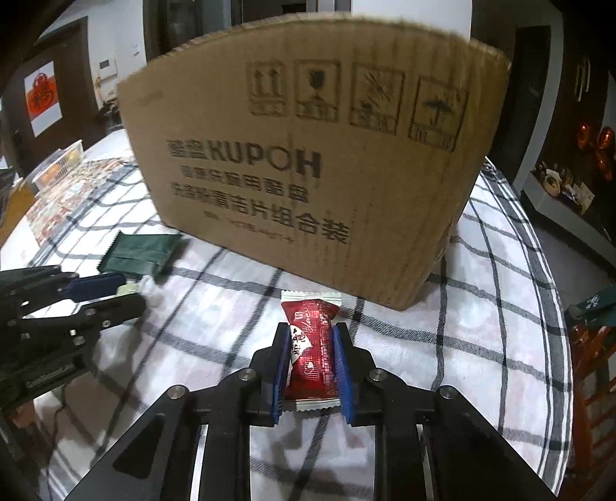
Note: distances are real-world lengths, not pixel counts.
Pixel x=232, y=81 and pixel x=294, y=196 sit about 6.4 cm from each other.
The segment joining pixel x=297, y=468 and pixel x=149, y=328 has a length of 13.4 cm.
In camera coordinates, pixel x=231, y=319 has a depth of 14.7 cm.
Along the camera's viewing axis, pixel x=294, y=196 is 11.2 cm out.
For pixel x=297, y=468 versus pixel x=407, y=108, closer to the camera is pixel x=407, y=108.
